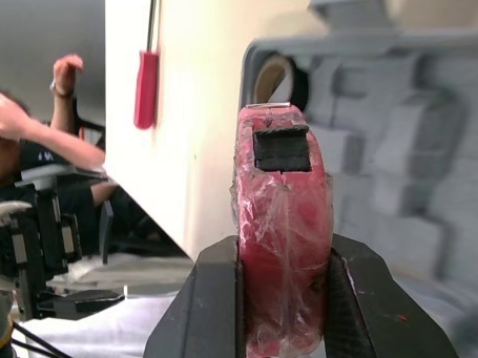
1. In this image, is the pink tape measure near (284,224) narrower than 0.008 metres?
No.
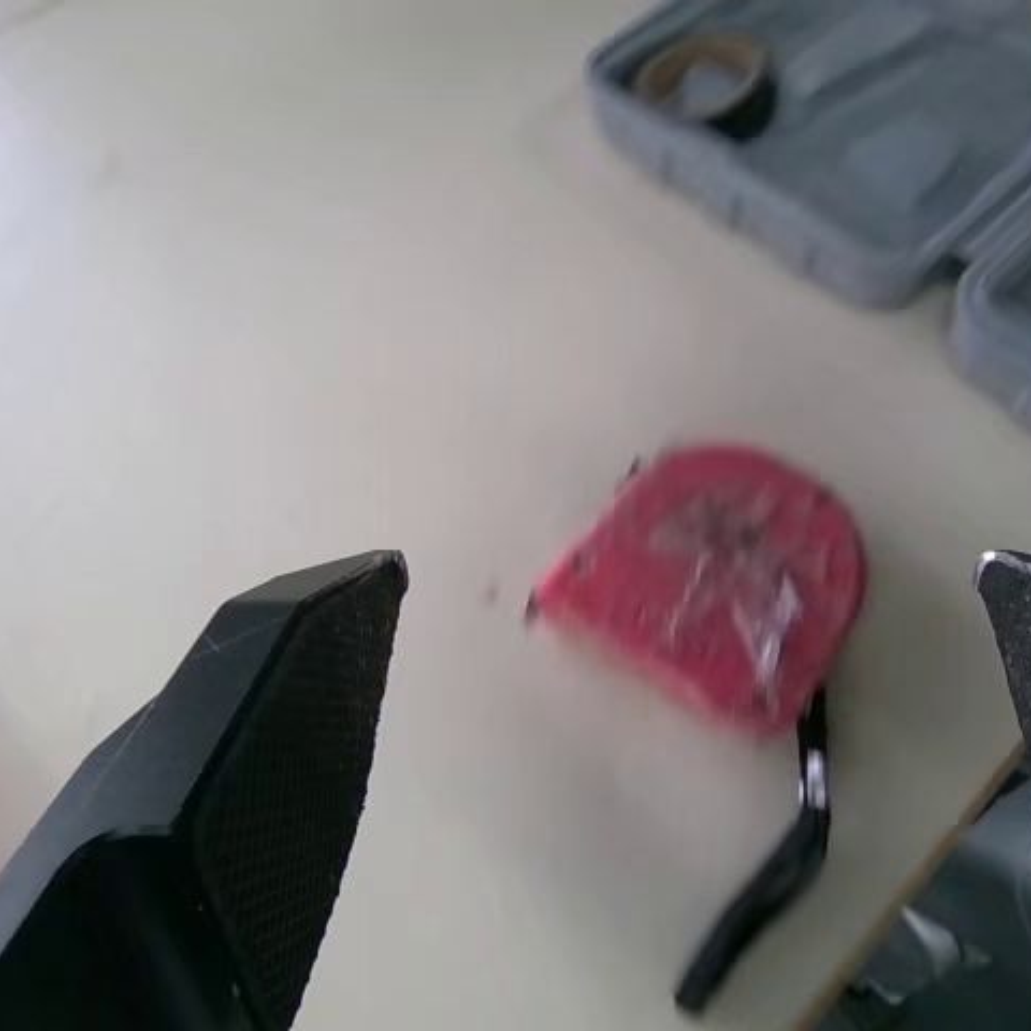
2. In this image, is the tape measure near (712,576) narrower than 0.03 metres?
No.
